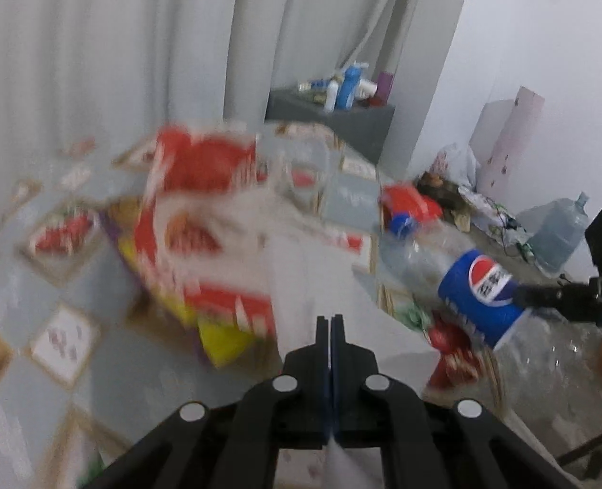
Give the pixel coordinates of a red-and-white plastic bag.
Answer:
(200, 221)

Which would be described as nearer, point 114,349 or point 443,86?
point 114,349

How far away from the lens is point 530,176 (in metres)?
1.24

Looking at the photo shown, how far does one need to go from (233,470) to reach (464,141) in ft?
6.24

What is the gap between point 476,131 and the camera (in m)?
1.49

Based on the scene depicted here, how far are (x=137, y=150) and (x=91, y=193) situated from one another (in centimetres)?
13.6

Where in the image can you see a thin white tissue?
(343, 479)

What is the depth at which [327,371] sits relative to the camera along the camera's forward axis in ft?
0.27

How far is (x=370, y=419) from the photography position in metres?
0.06

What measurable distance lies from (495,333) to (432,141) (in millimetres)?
1421

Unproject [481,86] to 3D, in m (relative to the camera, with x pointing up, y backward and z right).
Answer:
(0.912, -1.254, 0.997)

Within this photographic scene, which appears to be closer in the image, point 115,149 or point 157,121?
point 115,149

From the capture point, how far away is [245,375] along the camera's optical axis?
0.20m

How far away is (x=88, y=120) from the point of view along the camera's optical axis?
32.17 inches

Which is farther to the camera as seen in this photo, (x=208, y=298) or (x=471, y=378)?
(x=471, y=378)

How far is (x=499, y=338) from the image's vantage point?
21.0 centimetres

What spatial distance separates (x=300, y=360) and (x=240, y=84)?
1.16 metres

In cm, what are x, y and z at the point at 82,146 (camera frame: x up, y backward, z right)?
(19.6, -43.7, -43.4)

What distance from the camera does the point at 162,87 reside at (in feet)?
3.02

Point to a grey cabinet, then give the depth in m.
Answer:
(329,112), 0.979 m
